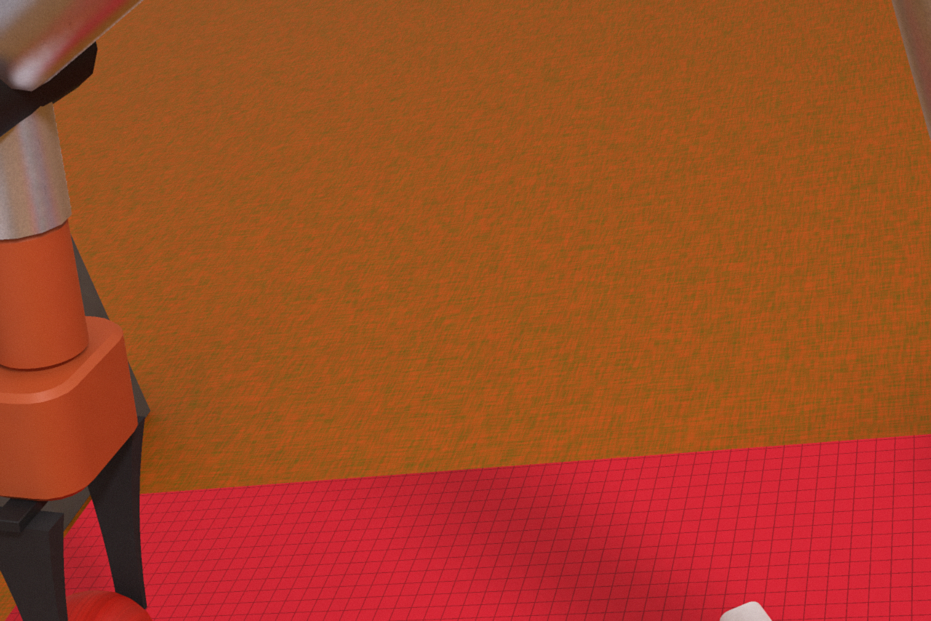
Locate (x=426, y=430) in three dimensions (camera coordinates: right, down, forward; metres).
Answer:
(-0.063, 0.195, 2.475)

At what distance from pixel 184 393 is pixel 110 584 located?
6.057ft

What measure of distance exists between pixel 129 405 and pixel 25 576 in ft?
0.287

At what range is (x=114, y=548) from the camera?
756mm

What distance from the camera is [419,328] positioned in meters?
2.786

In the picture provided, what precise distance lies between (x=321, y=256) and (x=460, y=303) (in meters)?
0.470

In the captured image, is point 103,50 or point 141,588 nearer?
point 141,588

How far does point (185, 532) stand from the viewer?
102.8 centimetres

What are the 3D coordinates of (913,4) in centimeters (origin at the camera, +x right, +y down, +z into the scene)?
(10.2, -7.0, 34.7)

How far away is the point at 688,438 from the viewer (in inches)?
88.74

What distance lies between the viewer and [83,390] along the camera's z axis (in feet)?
2.138

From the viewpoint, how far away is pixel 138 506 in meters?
0.749

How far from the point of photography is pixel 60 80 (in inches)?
24.07

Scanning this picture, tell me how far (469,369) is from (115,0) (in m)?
2.099

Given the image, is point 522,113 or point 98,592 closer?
point 98,592

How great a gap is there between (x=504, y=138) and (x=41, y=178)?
9.427 feet

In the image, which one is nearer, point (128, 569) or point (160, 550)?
point (128, 569)

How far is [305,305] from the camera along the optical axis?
118.20 inches

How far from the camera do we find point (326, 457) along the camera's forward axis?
2.489m

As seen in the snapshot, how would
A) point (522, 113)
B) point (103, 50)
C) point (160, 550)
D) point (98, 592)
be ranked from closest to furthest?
point (98, 592)
point (160, 550)
point (522, 113)
point (103, 50)

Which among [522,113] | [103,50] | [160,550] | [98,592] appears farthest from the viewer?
[103,50]

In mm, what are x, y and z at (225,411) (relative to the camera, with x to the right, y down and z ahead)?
(-428, 181, 2717)

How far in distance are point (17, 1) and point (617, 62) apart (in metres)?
3.223
